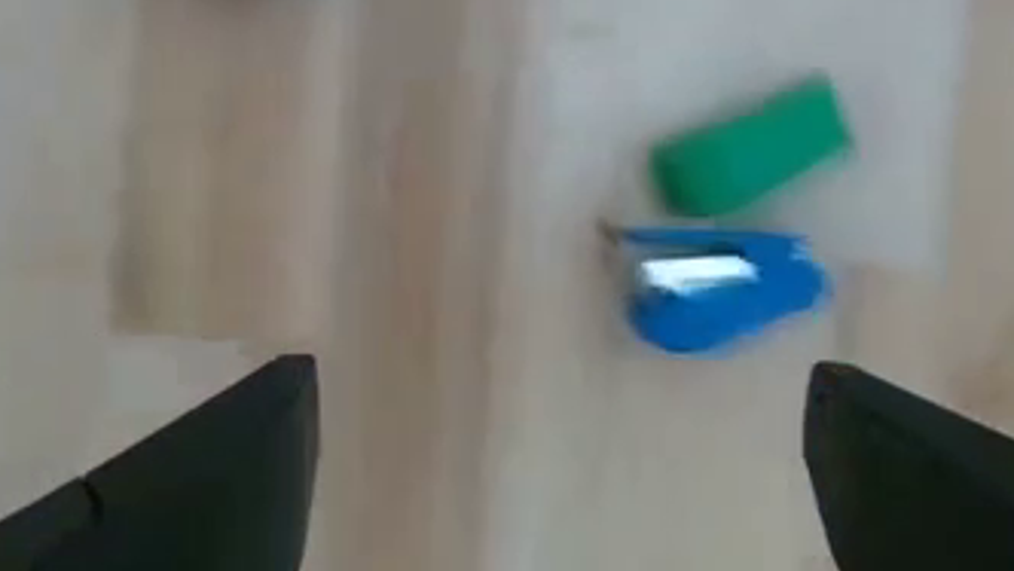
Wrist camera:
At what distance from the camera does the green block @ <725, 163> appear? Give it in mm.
Roughly 193 millimeters from the viewpoint.
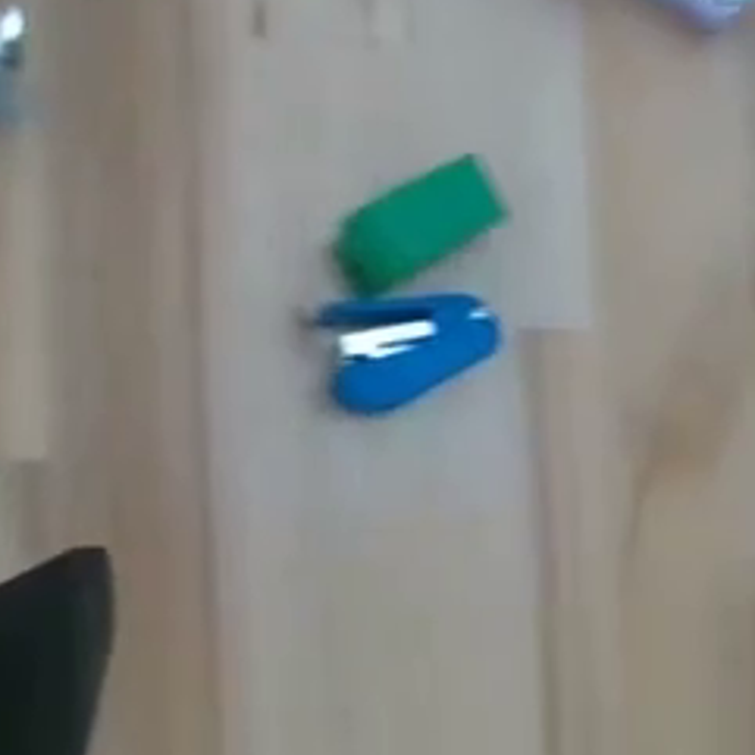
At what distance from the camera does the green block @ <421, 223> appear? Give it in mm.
Roughly 225 millimeters from the viewpoint.
